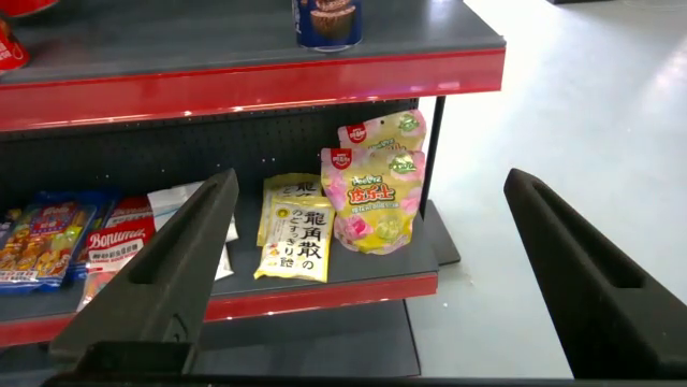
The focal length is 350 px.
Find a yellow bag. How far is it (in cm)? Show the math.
Location: (294, 258)
Opposite edges: (267, 234), (329, 242)
Size in the image = √((329 - 267)² + (242 - 234)²) = 63 px
True size ≈ 12.3 cm
Depth = focal length · true size / size in the image = 350 · 12.3 / 63 = 68.3 cm
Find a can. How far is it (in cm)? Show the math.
Location: (327, 19)
Opposite edges: (295, 25), (361, 25)
Size in the image = 361 - 295 = 66 px
True size ≈ 6.1 cm
Depth = focal length · true size / size in the image = 350 · 6.1 / 66 = 32.3 cm
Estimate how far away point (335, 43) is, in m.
0.328
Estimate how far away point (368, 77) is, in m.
0.334
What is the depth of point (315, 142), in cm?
78.8
